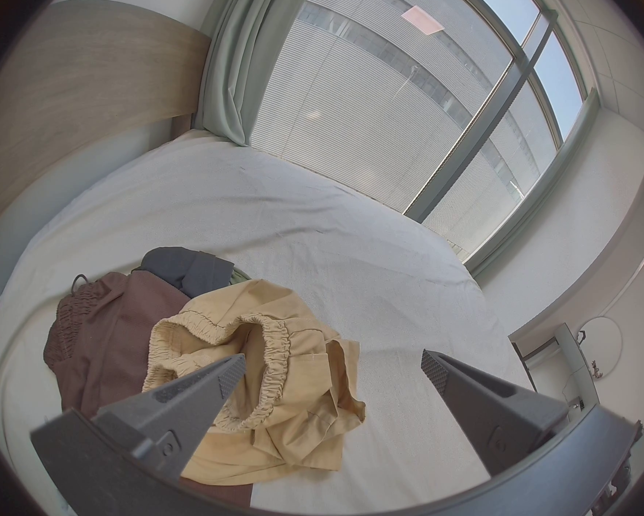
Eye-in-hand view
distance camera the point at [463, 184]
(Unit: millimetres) 1193 mm
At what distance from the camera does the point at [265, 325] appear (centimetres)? 16.4 cm
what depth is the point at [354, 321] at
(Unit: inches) 15.7 in
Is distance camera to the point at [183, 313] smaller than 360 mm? yes
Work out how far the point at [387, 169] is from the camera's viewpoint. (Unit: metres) 1.206 m
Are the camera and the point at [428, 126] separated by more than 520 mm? yes
